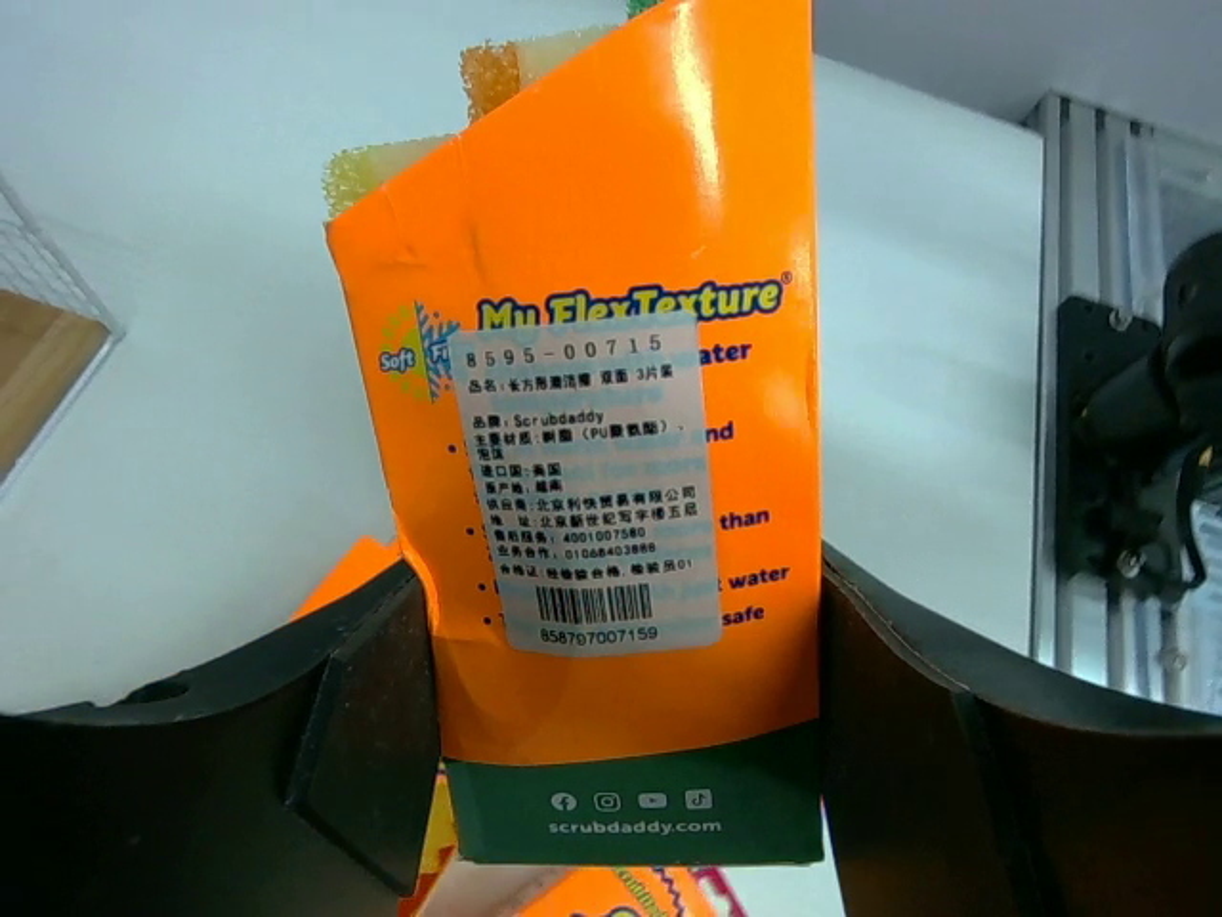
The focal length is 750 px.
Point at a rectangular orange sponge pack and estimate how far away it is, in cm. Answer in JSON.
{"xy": [611, 478], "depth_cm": 10.5}
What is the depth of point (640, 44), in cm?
9.1
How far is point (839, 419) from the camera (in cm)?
42.7
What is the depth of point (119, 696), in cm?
30.6
